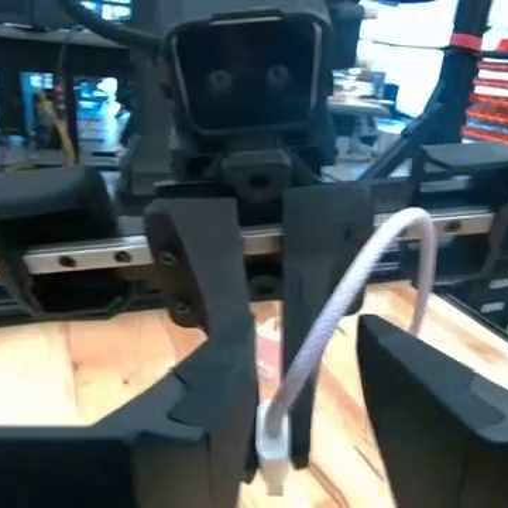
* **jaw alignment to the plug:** Left by 0.9 centimetres / down by 2.3 centimetres
